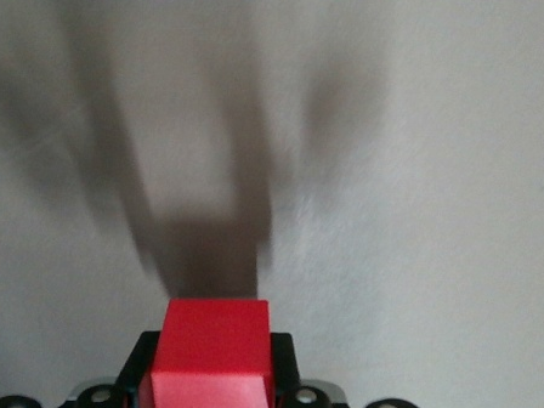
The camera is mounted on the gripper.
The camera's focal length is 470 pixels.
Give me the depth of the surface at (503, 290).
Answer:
0.191 meters
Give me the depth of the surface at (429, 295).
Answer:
0.191 meters
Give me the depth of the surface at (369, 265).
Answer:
0.183 meters
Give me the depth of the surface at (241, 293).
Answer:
0.189 meters
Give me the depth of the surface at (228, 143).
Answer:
0.157 meters
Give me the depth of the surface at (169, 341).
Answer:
0.137 meters
